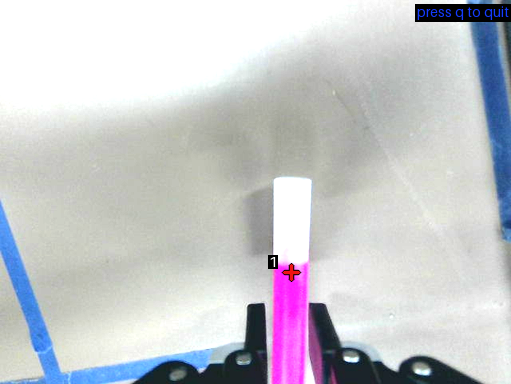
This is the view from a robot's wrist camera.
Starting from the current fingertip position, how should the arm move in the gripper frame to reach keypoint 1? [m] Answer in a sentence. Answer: From the current fingertip position, keypoint 1 is reached by moving 0.002 m right, 0.023 m up and 0.002 m forward.
